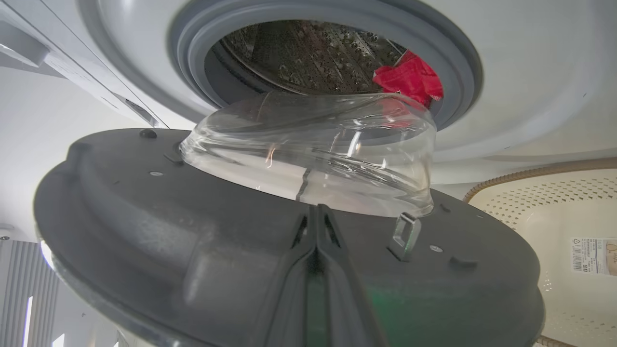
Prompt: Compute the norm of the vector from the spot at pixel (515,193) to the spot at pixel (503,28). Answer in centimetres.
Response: Looks like 34.5 cm.

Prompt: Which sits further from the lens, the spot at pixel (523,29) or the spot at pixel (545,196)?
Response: The spot at pixel (545,196) is the farther one.

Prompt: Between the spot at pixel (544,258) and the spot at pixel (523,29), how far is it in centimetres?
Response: Roughly 44.4 cm.

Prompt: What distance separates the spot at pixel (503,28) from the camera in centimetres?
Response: Maybe 14.0 cm.

